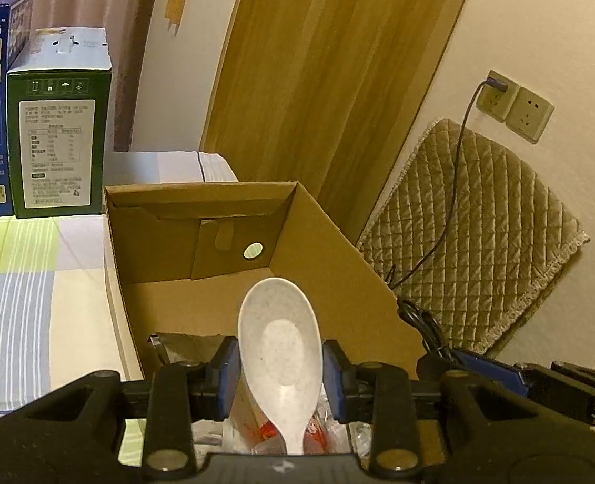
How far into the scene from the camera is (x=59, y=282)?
0.379 meters

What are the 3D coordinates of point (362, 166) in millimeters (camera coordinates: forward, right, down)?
(927, 157, -183)

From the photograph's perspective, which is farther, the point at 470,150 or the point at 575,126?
the point at 470,150

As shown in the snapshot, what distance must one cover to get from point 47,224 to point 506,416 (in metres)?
0.525

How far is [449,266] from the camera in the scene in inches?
29.98

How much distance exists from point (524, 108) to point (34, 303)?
85.9cm

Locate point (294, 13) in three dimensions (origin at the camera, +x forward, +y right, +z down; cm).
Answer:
(60.0, -0.2, -39.4)

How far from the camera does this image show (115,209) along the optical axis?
340 millimetres

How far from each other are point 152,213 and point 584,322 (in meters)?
0.734

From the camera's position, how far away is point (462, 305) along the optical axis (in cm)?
72.9

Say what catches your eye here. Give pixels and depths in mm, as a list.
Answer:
- white speckled spoon (279, 337): 158 mm
- green carton (59, 126): 382 mm
- open cardboard box (339, 253): 385 mm
- silver foil packet (186, 345): 321 mm

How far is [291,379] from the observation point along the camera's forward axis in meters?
0.150

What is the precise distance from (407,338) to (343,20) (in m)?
0.594

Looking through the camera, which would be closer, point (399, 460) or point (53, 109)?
point (399, 460)

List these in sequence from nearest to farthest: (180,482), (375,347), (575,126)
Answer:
1. (180,482)
2. (375,347)
3. (575,126)

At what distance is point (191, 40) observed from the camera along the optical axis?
744mm

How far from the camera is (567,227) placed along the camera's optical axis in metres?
0.557

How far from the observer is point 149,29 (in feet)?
3.682
